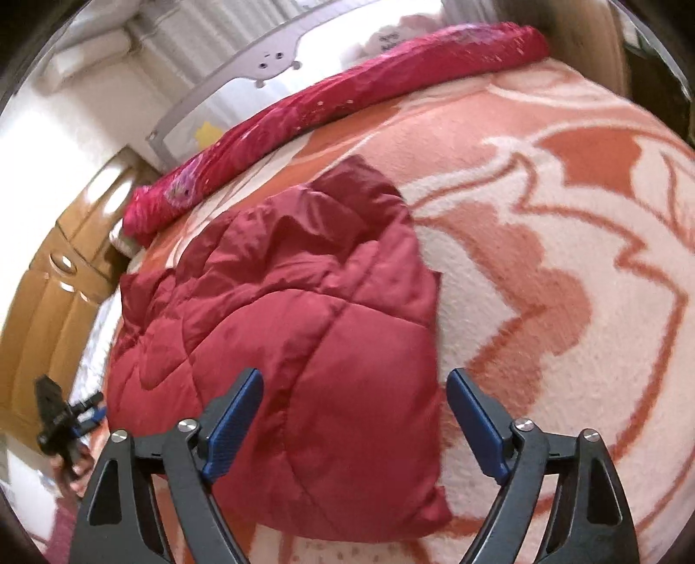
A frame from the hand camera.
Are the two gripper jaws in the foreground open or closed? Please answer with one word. Open
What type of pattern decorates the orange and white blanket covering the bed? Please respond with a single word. Floral
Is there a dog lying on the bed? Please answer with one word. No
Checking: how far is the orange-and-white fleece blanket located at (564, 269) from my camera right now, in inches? It's roughly 6.8 inches from the lens.
